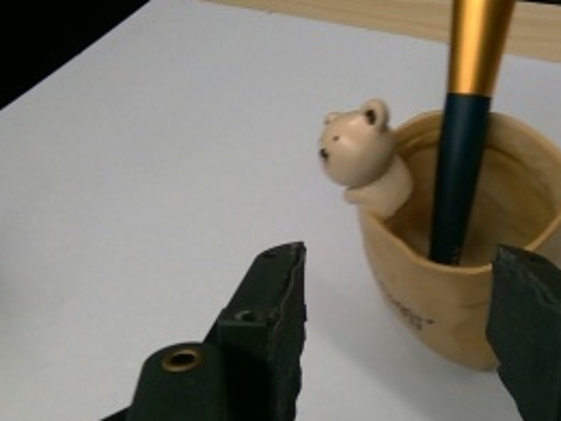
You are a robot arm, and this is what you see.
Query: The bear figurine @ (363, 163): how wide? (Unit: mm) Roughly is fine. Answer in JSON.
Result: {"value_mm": 23}
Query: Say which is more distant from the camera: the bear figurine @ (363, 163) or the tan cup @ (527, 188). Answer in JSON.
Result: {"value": "tan cup"}
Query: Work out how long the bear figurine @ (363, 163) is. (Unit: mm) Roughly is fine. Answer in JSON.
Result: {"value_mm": 37}
